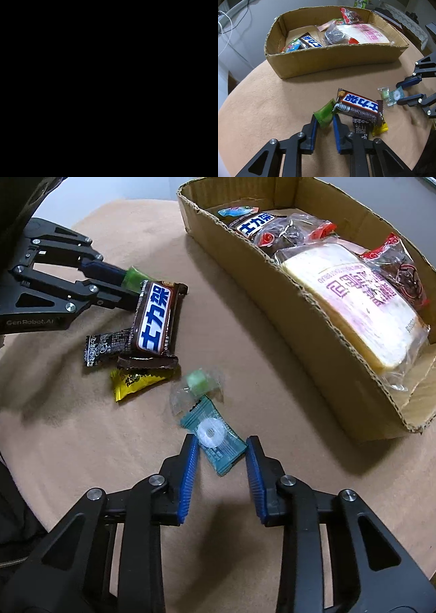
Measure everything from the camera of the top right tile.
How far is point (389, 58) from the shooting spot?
15.0cm

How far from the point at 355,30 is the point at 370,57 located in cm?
6.8

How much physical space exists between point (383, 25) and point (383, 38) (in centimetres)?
7.7

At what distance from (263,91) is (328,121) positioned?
12.3 centimetres

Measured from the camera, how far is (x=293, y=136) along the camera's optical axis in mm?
68

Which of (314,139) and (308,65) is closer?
(314,139)

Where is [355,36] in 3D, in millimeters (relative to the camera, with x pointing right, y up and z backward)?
(51, 96, -142)

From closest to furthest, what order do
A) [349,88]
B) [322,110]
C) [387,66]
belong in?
[322,110] < [349,88] < [387,66]

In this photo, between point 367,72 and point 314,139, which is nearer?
point 314,139

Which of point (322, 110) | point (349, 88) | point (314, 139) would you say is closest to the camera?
point (314, 139)

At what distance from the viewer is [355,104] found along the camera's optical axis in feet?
0.361

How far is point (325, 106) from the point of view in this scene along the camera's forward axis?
110 mm

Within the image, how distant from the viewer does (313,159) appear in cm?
9.7

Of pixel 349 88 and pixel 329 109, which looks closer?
pixel 329 109

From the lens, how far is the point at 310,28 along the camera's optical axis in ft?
0.649

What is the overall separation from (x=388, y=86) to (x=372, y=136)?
9.7 centimetres

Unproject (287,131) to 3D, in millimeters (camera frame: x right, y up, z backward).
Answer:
(-57, -60, -112)

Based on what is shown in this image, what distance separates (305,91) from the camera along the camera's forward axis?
13.7cm

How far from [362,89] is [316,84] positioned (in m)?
0.075

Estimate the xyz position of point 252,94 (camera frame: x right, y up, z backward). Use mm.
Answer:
(-141, -9, -130)

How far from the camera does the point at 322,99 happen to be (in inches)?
5.24

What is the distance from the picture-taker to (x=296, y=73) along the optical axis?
13.7 cm

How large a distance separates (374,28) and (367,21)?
0.089 meters
